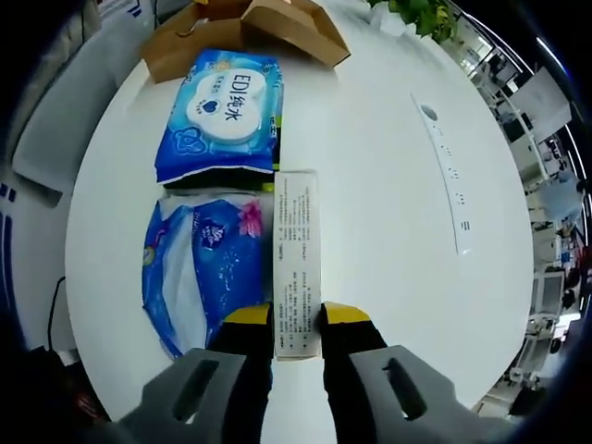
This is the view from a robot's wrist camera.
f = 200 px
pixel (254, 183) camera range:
172 mm
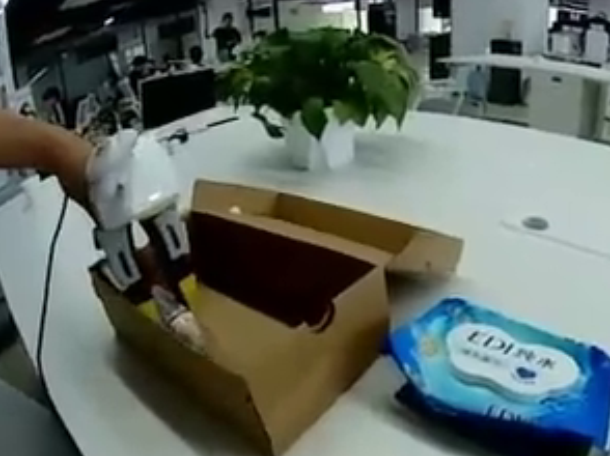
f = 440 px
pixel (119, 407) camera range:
376 mm
